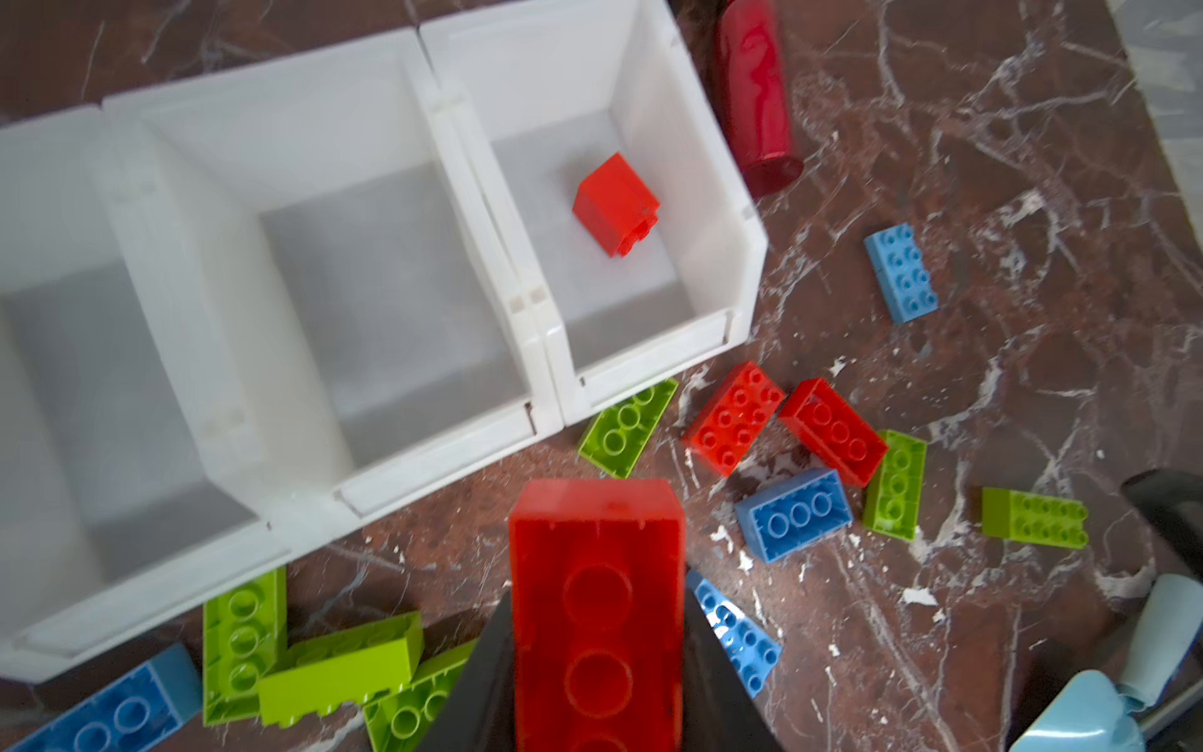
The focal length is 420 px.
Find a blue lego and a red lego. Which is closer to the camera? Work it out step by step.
Blue lego: at (904, 277), depth ≈ 30.1 cm
Red lego: at (595, 534), depth ≈ 7.4 cm
Compare the depths: 7.4 < 30.1
Closer: red lego
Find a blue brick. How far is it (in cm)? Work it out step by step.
Position in the image: (796, 512)
Edge pixels: (744, 536), (843, 492)
Span in pixels = √((843 − 744)² + (536 − 492)²) = 108 px
Actual span ≈ 7.1 cm
Depth = focal length × actual span / span in pixels = 420 × 7.1 / 108 = 27.6 cm
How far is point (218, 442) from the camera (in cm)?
15.5
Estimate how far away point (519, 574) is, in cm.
7.5
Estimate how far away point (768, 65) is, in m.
0.259
